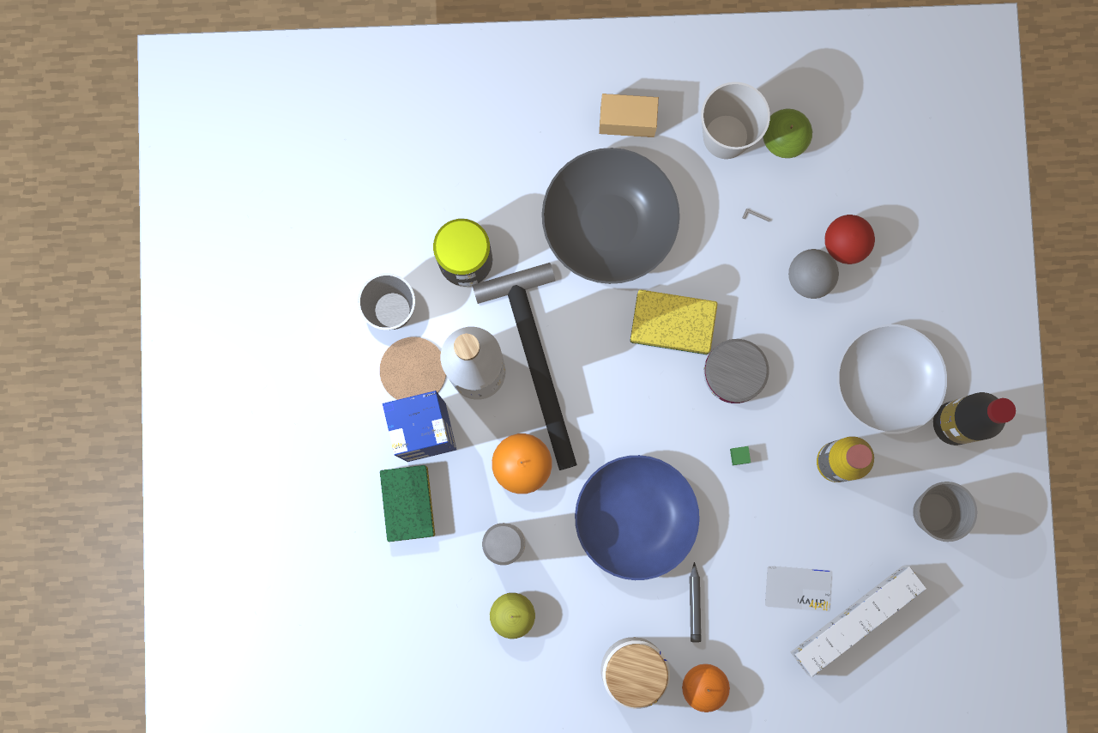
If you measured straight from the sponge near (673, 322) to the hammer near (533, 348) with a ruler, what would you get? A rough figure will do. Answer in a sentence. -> In the real scene, the sponge near (673, 322) and the hammer near (533, 348) are separated by 0.2 m, point to point.
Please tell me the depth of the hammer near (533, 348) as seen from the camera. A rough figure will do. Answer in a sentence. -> The range from the camera to the hammer near (533, 348) is 2.2 m.
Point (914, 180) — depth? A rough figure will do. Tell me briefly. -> In camera coordinates, point (914, 180) has a depth of 2.2 m.
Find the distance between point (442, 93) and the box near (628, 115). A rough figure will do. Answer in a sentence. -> Measured point to point, point (442, 93) and the box near (628, 115) are 0.3 m apart.
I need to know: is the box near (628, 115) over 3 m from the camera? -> No
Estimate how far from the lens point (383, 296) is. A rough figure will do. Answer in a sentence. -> From where the picture was taken, point (383, 296) is about 2.2 m away.
